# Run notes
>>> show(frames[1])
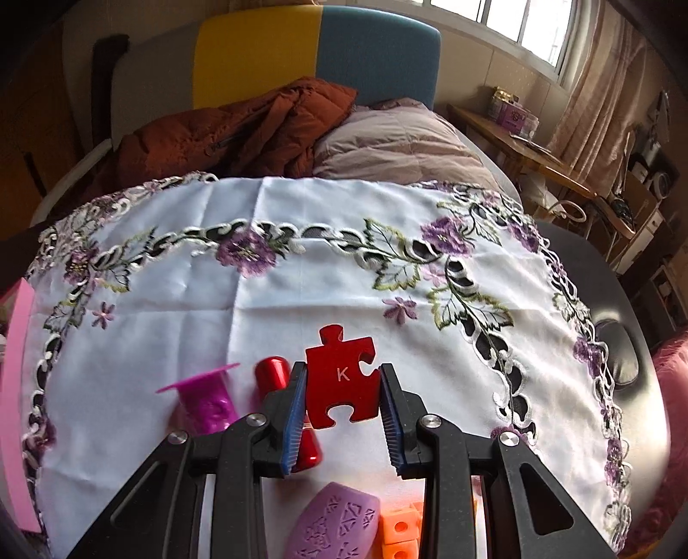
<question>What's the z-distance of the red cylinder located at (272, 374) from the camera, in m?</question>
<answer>0.149</answer>
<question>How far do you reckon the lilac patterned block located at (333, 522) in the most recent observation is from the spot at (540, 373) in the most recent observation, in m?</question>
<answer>0.214</answer>
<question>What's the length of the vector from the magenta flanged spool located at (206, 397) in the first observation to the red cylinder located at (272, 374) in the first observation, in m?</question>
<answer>0.042</answer>
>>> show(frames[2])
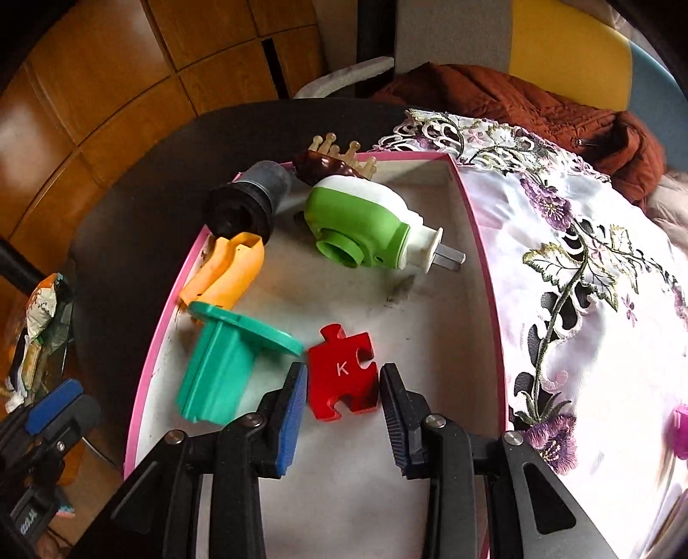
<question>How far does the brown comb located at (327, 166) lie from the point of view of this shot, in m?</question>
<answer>0.143</answer>
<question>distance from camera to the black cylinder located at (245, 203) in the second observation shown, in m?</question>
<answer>0.165</answer>
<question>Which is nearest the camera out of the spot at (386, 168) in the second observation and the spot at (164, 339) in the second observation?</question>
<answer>spot at (164, 339) in the second observation</answer>
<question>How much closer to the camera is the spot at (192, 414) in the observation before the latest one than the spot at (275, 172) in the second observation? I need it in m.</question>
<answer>0.066</answer>
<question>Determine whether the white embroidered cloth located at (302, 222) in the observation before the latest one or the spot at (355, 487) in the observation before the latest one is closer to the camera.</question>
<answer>spot at (355, 487) in the observation before the latest one</answer>
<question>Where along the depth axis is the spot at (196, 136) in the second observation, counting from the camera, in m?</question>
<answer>0.407</answer>
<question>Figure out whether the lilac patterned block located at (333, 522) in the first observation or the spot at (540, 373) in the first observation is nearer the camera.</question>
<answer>lilac patterned block located at (333, 522) in the first observation</answer>
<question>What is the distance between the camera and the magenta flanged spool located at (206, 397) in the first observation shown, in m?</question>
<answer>0.124</answer>
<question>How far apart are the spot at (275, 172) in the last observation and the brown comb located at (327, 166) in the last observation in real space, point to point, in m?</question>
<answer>0.064</answer>
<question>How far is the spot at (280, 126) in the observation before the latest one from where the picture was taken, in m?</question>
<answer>0.434</answer>
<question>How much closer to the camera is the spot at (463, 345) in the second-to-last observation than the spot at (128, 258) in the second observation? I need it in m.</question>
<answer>0.041</answer>
